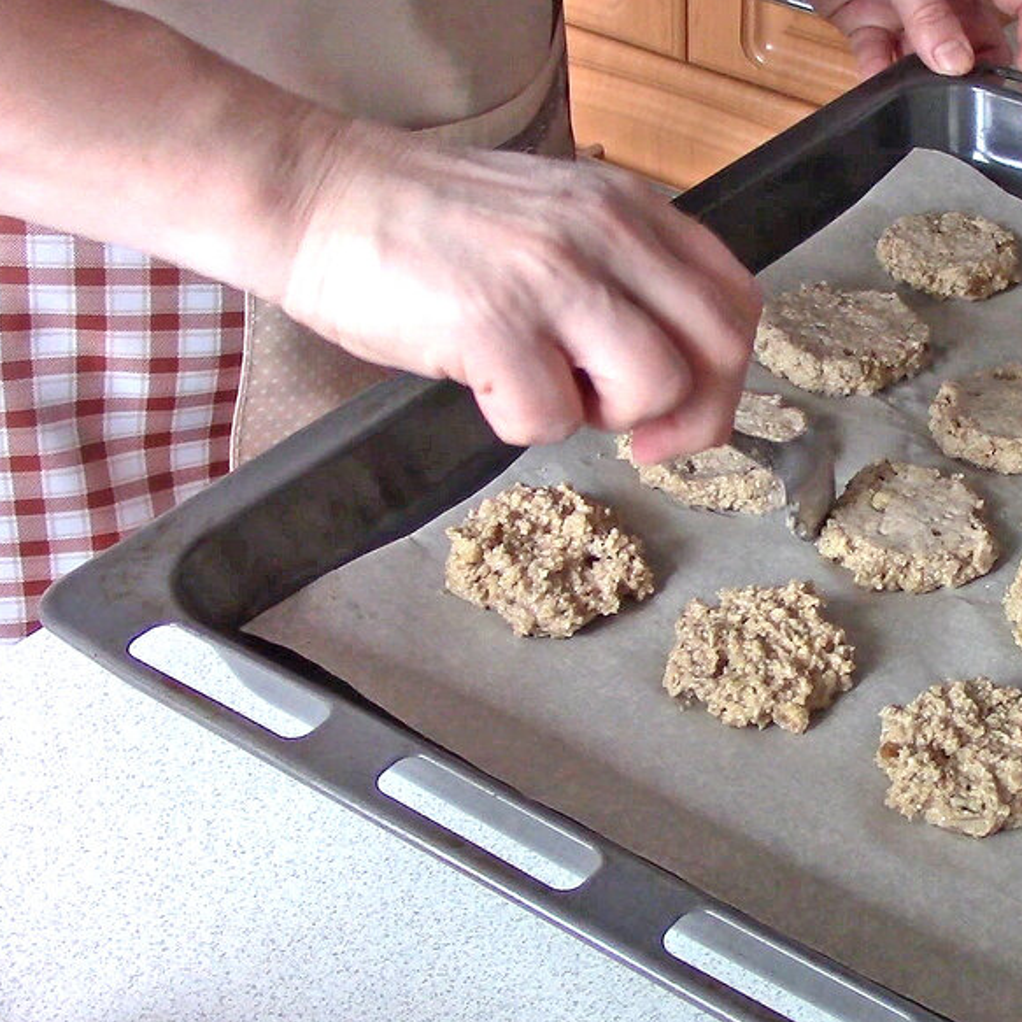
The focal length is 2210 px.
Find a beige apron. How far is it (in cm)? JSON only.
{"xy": [326, 369], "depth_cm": 74.7}
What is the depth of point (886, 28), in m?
0.86
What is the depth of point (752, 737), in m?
0.63
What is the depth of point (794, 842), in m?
0.60
